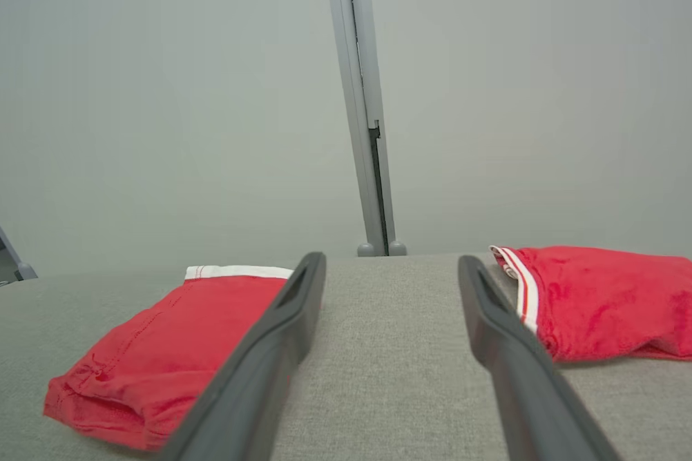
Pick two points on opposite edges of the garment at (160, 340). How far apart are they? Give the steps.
Real span ≈ 16.0 cm
Edges: (89, 435), (217, 266)
Span in the image = √((217 - 89)² + (435 - 266)²) = 212 px
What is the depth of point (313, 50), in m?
0.596
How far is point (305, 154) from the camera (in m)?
0.681
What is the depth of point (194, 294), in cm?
29.6
